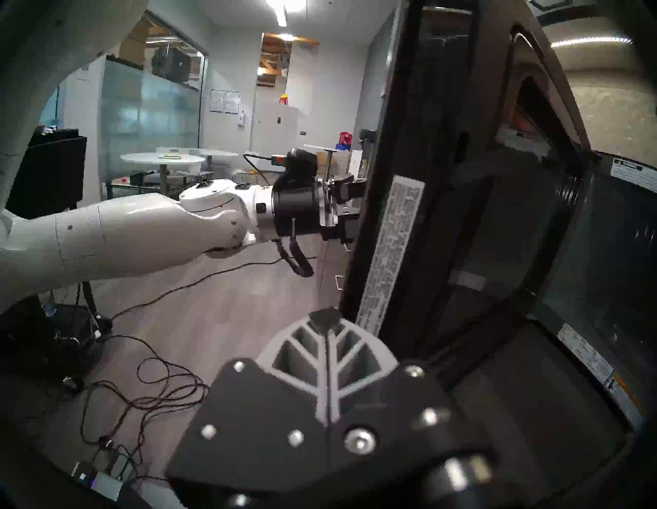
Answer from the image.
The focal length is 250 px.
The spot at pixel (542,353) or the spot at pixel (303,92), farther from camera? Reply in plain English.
The spot at pixel (303,92), by depth.
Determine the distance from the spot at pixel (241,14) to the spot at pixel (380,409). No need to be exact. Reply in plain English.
Approximately 5.1 m.
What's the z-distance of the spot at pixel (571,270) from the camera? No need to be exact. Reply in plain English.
Roughly 0.3 m.
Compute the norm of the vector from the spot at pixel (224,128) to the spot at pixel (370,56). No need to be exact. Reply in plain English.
3.0 m
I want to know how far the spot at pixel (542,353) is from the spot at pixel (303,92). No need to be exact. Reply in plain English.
5.4 m or so.
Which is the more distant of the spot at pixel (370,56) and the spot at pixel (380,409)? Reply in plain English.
The spot at pixel (370,56) sits farther back.
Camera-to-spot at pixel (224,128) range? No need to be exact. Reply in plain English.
About 4.5 m.
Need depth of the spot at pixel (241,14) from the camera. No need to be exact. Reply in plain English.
It's 3.3 m away.
